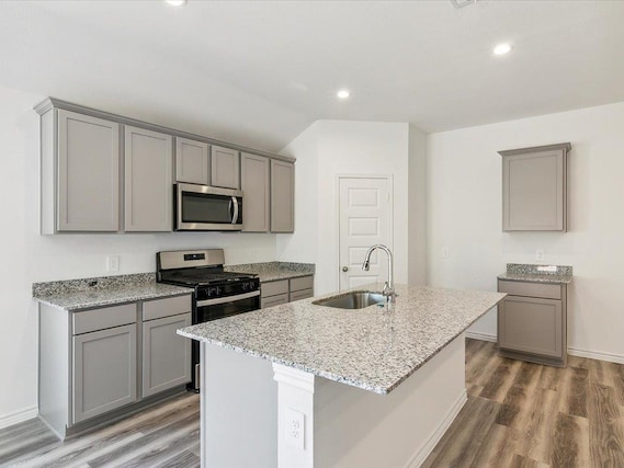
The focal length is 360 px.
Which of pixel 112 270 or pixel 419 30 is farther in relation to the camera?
pixel 112 270

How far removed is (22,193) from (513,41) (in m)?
3.63

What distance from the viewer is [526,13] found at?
2.21 meters

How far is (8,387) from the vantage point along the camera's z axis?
2.56 m

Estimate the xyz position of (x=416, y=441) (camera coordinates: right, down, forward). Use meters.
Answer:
(0.60, 1.19, 2.09)

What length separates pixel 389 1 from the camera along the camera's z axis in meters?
2.11

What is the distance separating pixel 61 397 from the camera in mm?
2389

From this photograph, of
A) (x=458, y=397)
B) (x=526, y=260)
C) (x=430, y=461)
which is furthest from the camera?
(x=526, y=260)

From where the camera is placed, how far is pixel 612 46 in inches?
102

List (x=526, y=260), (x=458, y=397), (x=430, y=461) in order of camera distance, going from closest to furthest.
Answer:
(x=430, y=461) → (x=458, y=397) → (x=526, y=260)

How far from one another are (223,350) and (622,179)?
13.8 ft

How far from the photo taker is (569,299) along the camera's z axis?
392 cm

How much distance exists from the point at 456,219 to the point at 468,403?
245cm

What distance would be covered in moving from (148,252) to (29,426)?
1494mm

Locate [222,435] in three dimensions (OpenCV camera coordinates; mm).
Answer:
(-422, 949, 1713)

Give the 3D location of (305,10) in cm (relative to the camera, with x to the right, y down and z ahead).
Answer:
(-4, -135, 219)

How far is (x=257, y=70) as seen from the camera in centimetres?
299

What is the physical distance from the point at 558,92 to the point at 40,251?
4.62 metres

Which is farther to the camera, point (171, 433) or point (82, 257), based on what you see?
point (82, 257)

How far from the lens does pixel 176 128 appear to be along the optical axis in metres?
3.50

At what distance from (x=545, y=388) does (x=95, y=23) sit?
4354 mm

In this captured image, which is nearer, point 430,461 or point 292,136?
point 430,461

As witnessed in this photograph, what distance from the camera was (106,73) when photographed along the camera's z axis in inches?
106
